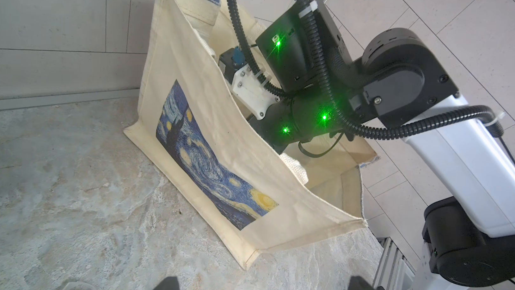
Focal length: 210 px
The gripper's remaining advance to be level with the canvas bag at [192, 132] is 22.7 centimetres.
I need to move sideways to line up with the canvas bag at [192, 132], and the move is 10.4 centimetres left.
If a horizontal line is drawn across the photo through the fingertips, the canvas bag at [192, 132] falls above it.
